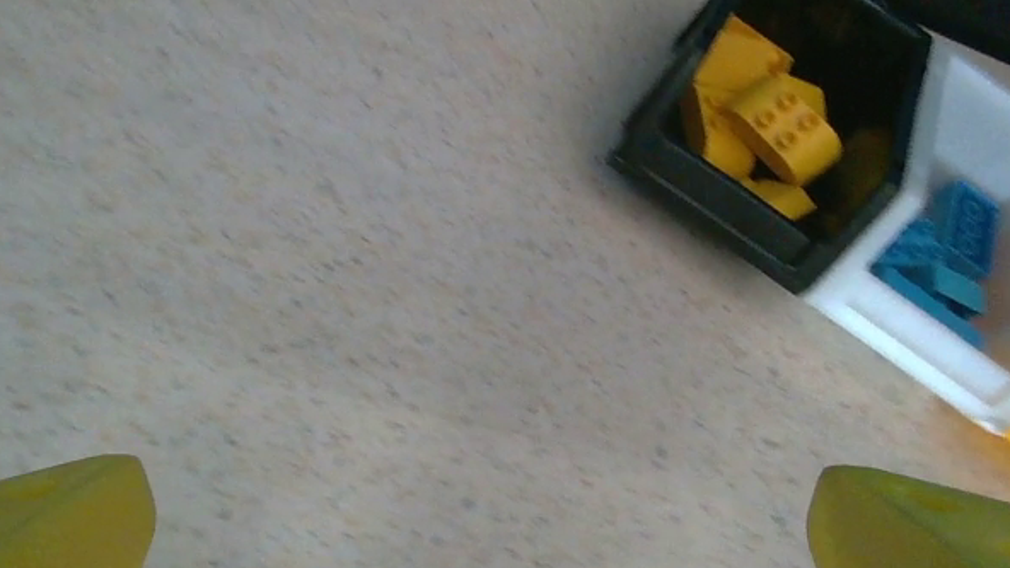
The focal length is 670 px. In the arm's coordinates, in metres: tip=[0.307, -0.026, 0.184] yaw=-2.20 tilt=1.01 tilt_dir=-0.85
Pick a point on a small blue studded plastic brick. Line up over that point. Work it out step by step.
Small blue studded plastic brick: at (964, 214)
Spot straight below the gripper: (321, 566)
Gap right in the image ≈ 0.363 m
Gap up in the image ≈ 0.203 m
Image right, in the arm's axes = (cos(yaw), sin(yaw)) = (cos(-2.20), sin(-2.20)) = (-0.589, -0.808)
Image up, in the arm's axes = (-sin(yaw), cos(yaw)) = (0.808, -0.589)
Move = gap right × image right + gap up × image up = 0.363 × (-0.589, -0.808) + 0.203 × (0.808, -0.589) = (-0.050, -0.413) m
Target = tip + move = (0.307, -0.026) + (-0.050, -0.413) = (0.257, -0.439) m
Length of the move = √((-0.050)² + (-0.413)²) = 0.416 m
Lined up to begin with (within 0.02 m)? 0.416 ≥ 0.02, so no
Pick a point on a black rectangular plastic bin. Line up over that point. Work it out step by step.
Black rectangular plastic bin: at (865, 55)
Spot straight below the gripper: (321, 566)
Gap right in the image ≈ 0.282 m
Gap up in the image ≈ 0.282 m
Image right, in the arm's axes = (cos(yaw), sin(yaw)) = (cos(-2.20), sin(-2.20)) = (-0.589, -0.808)
Image up, in the arm's axes = (-sin(yaw), cos(yaw)) = (0.808, -0.589)
Move = gap right × image right + gap up × image up = 0.282 × (-0.589, -0.808) + 0.282 × (0.808, -0.589) = (0.062, -0.394) m
Target = tip + move = (0.307, -0.026) + (0.062, -0.394) = (0.369, -0.420) m
Length of the move = √(0.062² + (-0.394)²) = 0.399 m
Lined up to begin with (within 0.02 m)? 0.399 ≥ 0.02, so no
